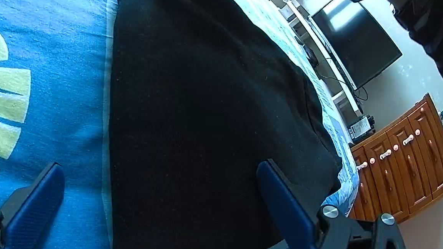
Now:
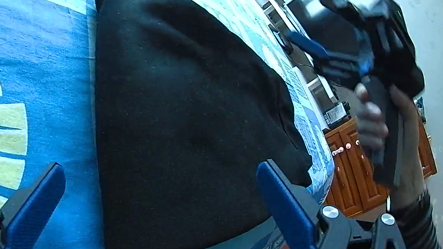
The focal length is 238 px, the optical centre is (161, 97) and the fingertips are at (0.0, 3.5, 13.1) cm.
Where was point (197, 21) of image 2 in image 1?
[222, 8]
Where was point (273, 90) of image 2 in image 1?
[300, 88]
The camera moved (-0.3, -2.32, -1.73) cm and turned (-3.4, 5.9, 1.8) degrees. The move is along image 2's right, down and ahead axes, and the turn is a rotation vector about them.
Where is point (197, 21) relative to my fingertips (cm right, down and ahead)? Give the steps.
Same point in image 1: (222, 8)
Lens distortion: too large to triangulate
Estimated depth ≈ 21.0 cm
Right of the camera ≈ 3.4 cm
Down from the camera ≈ -7.0 cm
Offset = (right, down, depth) - fingertips = (3.4, -7.0, 21.0) - (0.0, 3.5, 13.1) = (3.4, -10.5, 7.9) cm
Between the fingers? no
